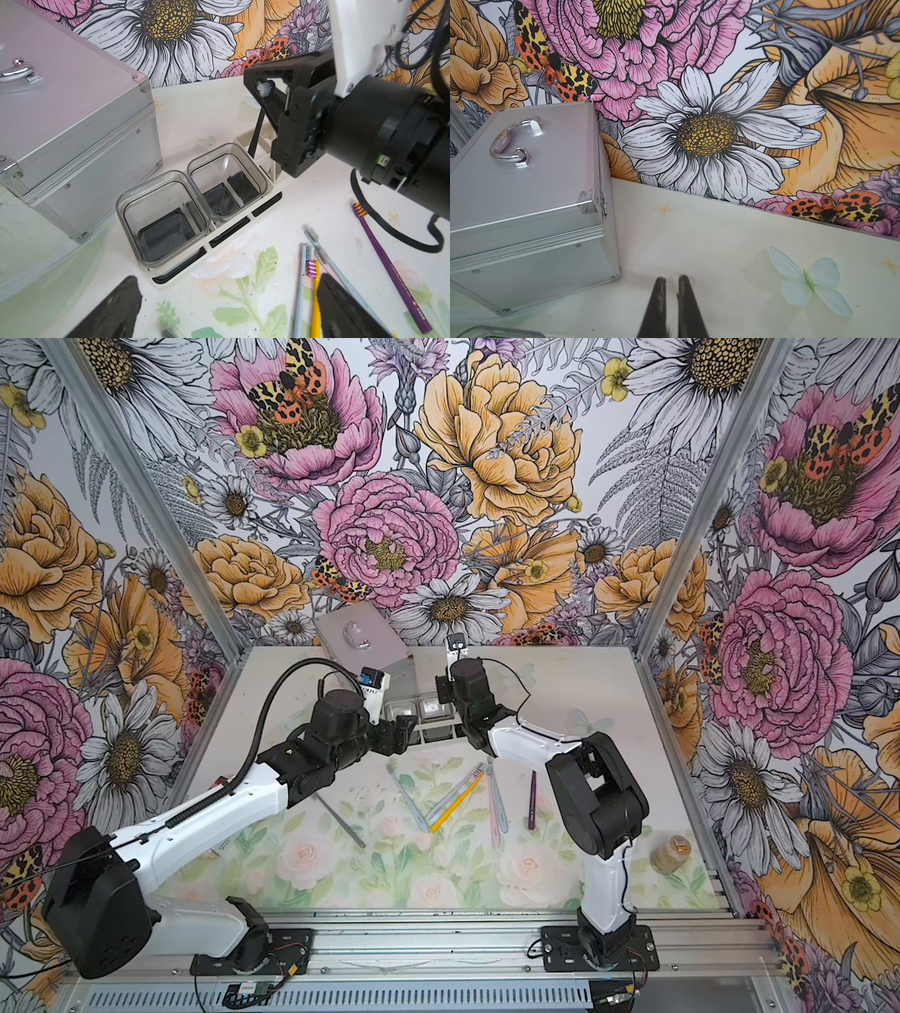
the toothbrush holder at (x=275, y=179) sideways correction: 5.3 cm to the right.
planar end effector move to the dark toothbrush at (x=257, y=129): 3.4 cm to the right, 0.3 cm up.
the dark toothbrush at (x=257, y=129) along-axis offset from fingertips: 20.1 cm.
the toothbrush holder at (x=275, y=179) forward separation from fingertips along the gripper's axis: 15.5 cm.
